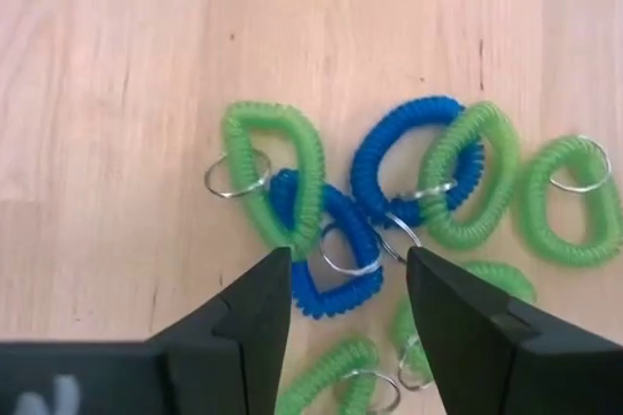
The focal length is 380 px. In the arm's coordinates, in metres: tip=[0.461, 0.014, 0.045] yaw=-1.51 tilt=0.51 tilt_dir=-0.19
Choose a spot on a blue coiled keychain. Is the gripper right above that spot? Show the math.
Blue coiled keychain: pixel (329, 303)
Spot straight below the gripper: (327, 269)
Gap right in the image ≈ 0.000 m
Gap up in the image ≈ -0.012 m
Image right, in the arm's axes = (cos(yaw), sin(yaw)) = (cos(-1.51), sin(-1.51)) = (0.061, -0.998)
Image up, in the arm's axes = (-sin(yaw), cos(yaw)) = (0.998, 0.061)
Move = gap right × image right + gap up × image up = 0.000 × (0.061, -0.998) + (-0.012) × (0.998, 0.061) = (-0.012, -0.001) m
Goal = tip + move = (0.461, 0.014) + (-0.012, -0.001) = (0.449, 0.013) m
Distance to move = √((-0.012)² + (-0.001)²) = 0.012 m
Lined up (within 0.02 m)? 0.012 < 0.02, so yes
